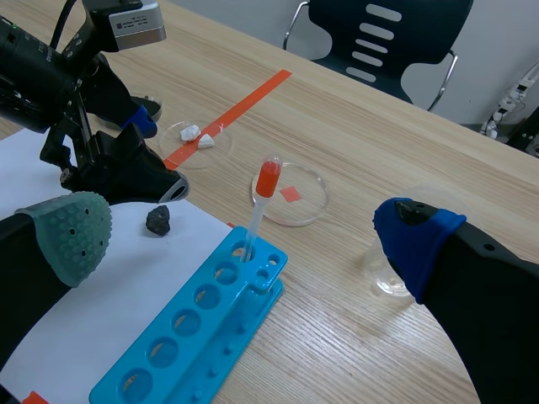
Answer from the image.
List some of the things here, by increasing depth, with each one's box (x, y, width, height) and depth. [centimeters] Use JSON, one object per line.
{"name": "blue test tube rack", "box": [89, 227, 198, 177], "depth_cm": 20.7}
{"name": "white paper sheet", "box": [0, 130, 230, 274], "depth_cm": 26.0}
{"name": "black rock", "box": [146, 205, 24, 31], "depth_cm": 32.7}
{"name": "clear petri dish", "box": [364, 185, 116, 113], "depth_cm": 33.7}
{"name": "clear petri dish", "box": [252, 162, 77, 64], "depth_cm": 39.5}
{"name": "white rock", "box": [198, 134, 17, 15], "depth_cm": 41.6}
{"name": "white rock", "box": [180, 125, 20, 16], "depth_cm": 41.7}
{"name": "red tape strip", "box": [164, 70, 127, 100], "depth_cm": 41.8}
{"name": "clear petri dish", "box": [157, 120, 75, 50], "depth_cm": 42.2}
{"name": "black chair", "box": [283, 0, 190, 111], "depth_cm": 96.2}

